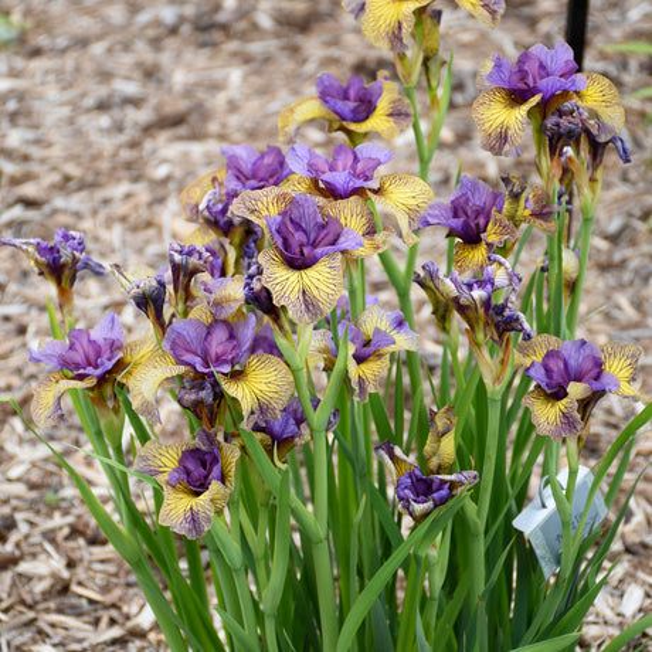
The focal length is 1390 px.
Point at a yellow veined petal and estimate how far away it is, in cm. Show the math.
Pixel: (302, 285)
Endpoints: (262, 272), (339, 296)
Apparent size = √((339 - 262)² + (296 - 272)²) = 81 px
Physical size ≈ 4.3 cm
Depth = focal length × physical size / apparent size = 1390 × 4.3 / 81 = 73.8 cm
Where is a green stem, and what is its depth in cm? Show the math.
Pixel: (489, 454)
Endpoints: (482, 530), (495, 387)
Apparent size = √((495 - 482)² + (530 - 387)²) = 144 px
Physical size ≈ 8.5 cm
Depth = focal length × physical size / apparent size = 1390 × 8.5 / 144 = 82.0 cm
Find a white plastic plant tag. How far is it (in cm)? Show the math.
Pixel: (550, 518)
Endpoints: (535, 552), (591, 474)
Apparent size = √((591 - 535)² + (552 - 474)²) = 96 px
Physical size ≈ 6.2 cm
Depth = focal length × physical size / apparent size = 1390 × 6.2 / 96 = 89.8 cm
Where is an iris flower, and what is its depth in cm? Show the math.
Pixel: (211, 364)
Endpoints: (135, 363), (291, 376)
Apparent size = √((291 - 135)² + (376 - 363)²) = 157 px
Physical size ≈ 8.8 cm
Depth = focal length × physical size / apparent size = 1390 × 8.8 / 157 = 77.9 cm
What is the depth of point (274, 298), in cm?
74.5
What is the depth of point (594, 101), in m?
0.855
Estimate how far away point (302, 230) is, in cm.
76.8
